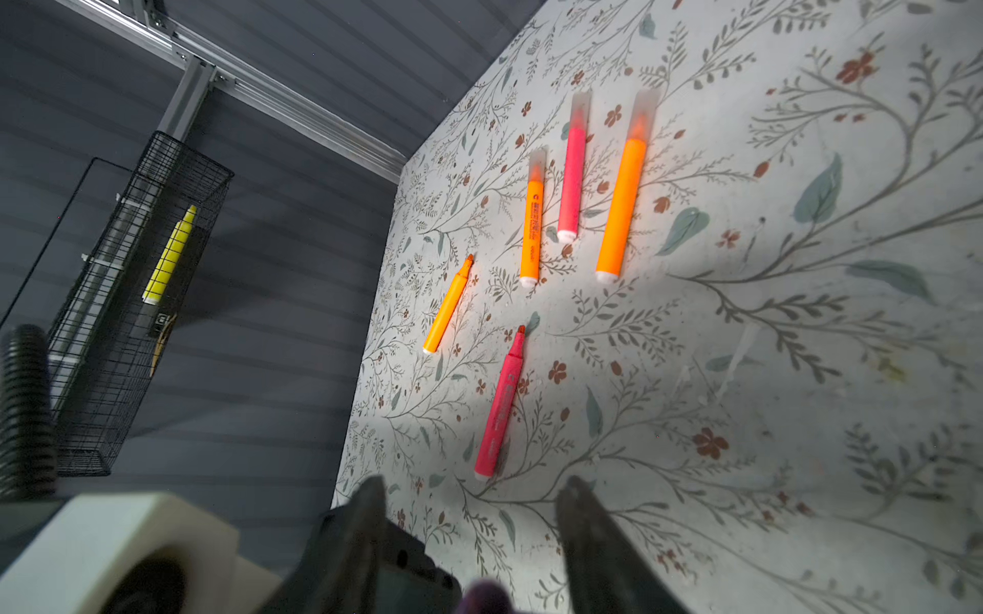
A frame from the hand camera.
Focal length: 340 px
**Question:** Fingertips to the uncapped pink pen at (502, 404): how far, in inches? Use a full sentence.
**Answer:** The distance from the fingertips to the uncapped pink pen at (502, 404) is 7.6 inches.

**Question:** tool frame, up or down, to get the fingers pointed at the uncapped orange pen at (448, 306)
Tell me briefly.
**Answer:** Move down.

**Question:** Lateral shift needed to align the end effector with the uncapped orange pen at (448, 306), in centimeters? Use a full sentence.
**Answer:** Measured sideways from the fingers, the position of the uncapped orange pen at (448, 306) is 2.5 centimeters to the left.

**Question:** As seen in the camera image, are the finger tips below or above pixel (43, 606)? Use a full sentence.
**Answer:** The finger tips appear above pixel (43, 606) in the camera image.

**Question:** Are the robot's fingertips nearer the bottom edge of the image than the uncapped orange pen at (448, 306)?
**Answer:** Yes.

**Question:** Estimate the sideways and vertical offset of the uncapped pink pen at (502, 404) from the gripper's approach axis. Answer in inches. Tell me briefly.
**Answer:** You'd move 1.0 inches to the right and 4.4 inches down.

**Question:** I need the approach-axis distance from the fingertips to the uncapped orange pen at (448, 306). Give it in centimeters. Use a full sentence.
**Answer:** The fingertips would draw even with the uncapped orange pen at (448, 306) after a forward move of 29.4 centimeters.

